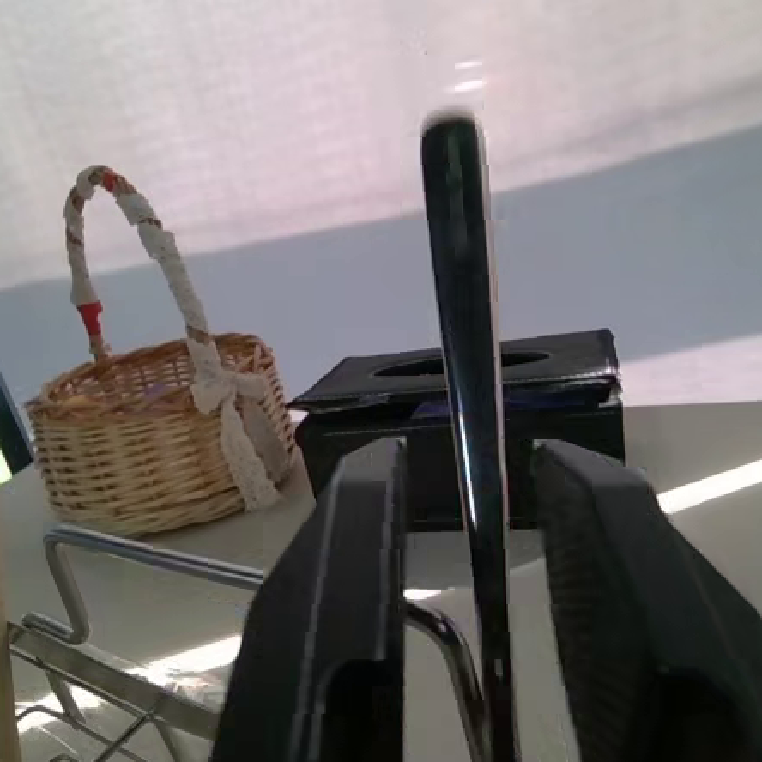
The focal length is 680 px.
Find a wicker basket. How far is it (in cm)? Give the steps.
Pixel: (169, 436)
Edge pixels: (95, 166), (185, 524)
Apparent span = sqrt((185 - 95)^2 + (524 - 166)^2) = 369 px
Actual span: about 27.4 cm
Depth = focal length * actual span / apparent span = 680 * 27.4 / 369 = 50.5 cm
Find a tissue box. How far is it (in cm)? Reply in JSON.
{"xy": [562, 381], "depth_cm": 39.9}
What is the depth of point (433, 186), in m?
0.081
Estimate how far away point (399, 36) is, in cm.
71.1
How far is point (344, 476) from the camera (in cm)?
8.4
